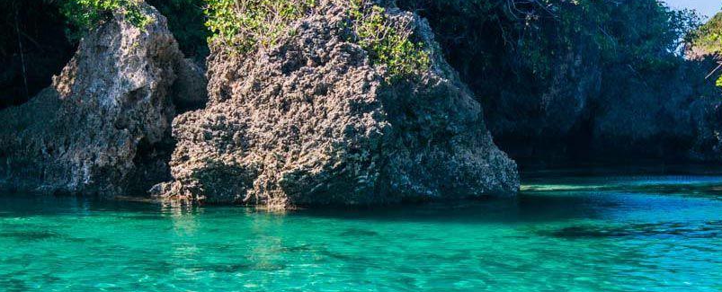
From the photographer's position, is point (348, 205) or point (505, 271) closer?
point (505, 271)

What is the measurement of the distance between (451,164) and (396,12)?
2674mm

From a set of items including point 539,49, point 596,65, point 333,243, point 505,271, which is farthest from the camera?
point 596,65

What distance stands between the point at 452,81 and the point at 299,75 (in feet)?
9.35

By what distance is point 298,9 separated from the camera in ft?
55.5

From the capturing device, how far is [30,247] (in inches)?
450

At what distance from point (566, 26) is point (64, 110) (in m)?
13.0

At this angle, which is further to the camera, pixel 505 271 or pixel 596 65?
pixel 596 65

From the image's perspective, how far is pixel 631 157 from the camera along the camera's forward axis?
34914 millimetres

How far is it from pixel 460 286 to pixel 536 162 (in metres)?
22.3

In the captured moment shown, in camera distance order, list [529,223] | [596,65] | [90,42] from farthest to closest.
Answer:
[596,65]
[90,42]
[529,223]

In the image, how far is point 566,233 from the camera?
13060mm

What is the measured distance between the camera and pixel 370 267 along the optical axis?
33.8 ft

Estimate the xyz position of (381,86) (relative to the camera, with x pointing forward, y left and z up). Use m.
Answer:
(15.75, -0.31, 0.89)

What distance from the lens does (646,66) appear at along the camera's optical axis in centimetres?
3451

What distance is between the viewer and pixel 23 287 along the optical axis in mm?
9075

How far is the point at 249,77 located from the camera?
1640cm

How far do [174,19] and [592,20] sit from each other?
41.9ft

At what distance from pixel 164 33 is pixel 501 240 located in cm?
805

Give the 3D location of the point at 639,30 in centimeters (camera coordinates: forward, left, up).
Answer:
(3685, -992, 409)

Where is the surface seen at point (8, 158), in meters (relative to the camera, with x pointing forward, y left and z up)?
(18.07, 5.93, -0.20)

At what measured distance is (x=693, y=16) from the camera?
138 ft

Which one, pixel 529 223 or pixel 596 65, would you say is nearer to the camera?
pixel 529 223
